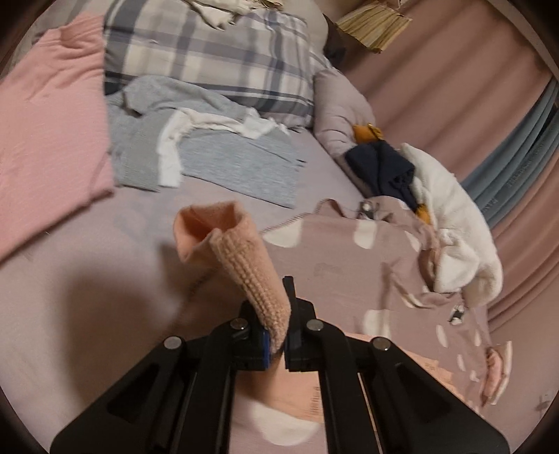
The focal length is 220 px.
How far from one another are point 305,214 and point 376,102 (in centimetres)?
119.4

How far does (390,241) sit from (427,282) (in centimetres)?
23.4

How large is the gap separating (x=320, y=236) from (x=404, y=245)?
24.0 centimetres

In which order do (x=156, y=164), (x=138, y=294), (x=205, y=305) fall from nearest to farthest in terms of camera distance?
1. (x=138, y=294)
2. (x=205, y=305)
3. (x=156, y=164)

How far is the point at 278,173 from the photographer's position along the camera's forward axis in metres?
0.291

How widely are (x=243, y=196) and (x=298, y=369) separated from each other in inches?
7.74

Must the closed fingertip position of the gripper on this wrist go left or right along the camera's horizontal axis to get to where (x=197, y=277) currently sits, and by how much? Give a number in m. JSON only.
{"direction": "left", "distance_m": 0.060}

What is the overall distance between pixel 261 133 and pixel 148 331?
30.3cm

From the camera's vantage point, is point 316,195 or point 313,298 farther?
point 316,195

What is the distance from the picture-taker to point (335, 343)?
0.215ft

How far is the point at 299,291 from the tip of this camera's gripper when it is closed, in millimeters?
78

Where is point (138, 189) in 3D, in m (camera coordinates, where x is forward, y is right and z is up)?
(0.152, -0.121, 0.034)

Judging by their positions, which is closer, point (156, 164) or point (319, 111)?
point (156, 164)

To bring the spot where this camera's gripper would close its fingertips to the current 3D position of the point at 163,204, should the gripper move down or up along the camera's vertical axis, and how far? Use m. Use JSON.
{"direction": "up", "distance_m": 0.056}

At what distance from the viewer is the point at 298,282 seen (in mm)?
208

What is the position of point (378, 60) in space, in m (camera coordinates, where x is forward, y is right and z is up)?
(0.902, 0.598, 1.024)

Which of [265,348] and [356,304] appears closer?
[265,348]

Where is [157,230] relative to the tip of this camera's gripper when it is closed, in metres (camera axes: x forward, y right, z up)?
(0.015, -0.094, 0.034)

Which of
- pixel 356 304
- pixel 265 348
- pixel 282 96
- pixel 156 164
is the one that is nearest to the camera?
pixel 265 348

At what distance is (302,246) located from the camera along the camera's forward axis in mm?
245

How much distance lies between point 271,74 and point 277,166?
0.581 ft

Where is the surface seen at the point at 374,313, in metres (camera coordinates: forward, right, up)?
(0.250, 0.125, -0.112)

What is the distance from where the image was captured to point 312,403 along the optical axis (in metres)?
0.112

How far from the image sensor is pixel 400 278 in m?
0.345

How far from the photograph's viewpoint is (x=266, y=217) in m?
0.240

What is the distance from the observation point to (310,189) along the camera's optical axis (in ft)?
1.174

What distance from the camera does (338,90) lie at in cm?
51.7
